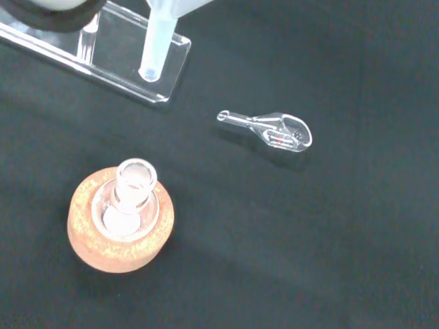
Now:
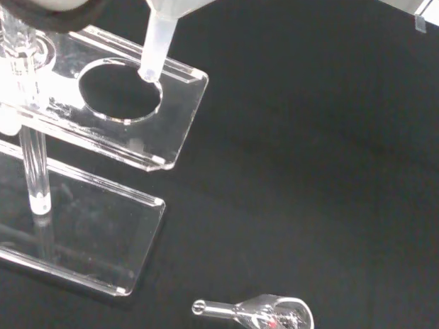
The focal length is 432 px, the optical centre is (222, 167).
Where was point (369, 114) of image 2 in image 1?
[356, 4]
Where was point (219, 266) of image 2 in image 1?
[236, 95]
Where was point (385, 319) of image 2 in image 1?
[366, 149]
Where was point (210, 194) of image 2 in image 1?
[226, 43]
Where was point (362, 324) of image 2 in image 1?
[348, 149]
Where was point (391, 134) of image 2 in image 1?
[374, 22]
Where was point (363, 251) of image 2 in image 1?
[350, 101]
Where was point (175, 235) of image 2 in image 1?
[199, 67]
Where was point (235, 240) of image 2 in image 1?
[248, 78]
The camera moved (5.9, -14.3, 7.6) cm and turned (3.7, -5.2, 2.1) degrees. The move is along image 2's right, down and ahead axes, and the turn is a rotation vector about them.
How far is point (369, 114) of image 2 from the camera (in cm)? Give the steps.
Same point in image 1: (356, 4)
Lens distortion: small
Without the rotation = (356, 4) rotated by (-3.7, 5.2, -2.1) degrees = (391, 25)
Parallax in y = 25 - 114 = -89 px
Pixels from centre = 25 - 167 = -142 px
Depth = (focal length * move down - pixels from centre * move ahead) / parallax = (432 * (-14.3) - (-142) * 7.6) / (-89) = (-6177.6 - (-1079.2)) / (-89) = -5098.4 / (-89) = 57.3 cm
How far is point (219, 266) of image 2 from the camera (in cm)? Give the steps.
Same point in image 1: (236, 95)
Lens distortion: small
Without the rotation = (236, 95) rotated by (-3.7, 5.2, -2.1) degrees = (273, 122)
Parallax in y = 122 - 266 = -144 px
Pixels from centre = 122 - 167 = -45 px
Depth = (focal length * move down - pixels from centre * move ahead) / parallax = (432 * (-14.3) - (-45) * 7.6) / (-144) = (-6177.6 - (-342)) / (-144) = -5835.6 / (-144) = 40.5 cm
